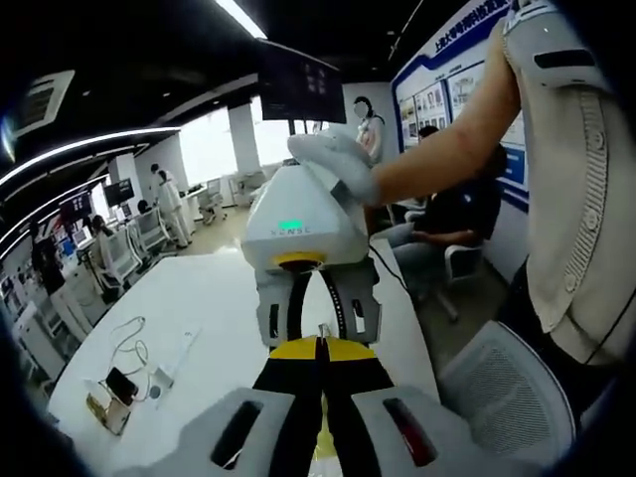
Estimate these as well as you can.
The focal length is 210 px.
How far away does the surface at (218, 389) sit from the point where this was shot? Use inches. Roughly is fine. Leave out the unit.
12
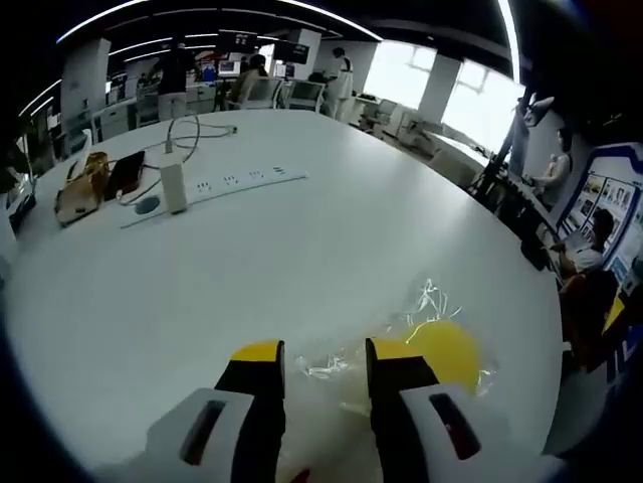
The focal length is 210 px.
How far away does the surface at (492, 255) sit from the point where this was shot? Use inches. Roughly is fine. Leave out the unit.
12
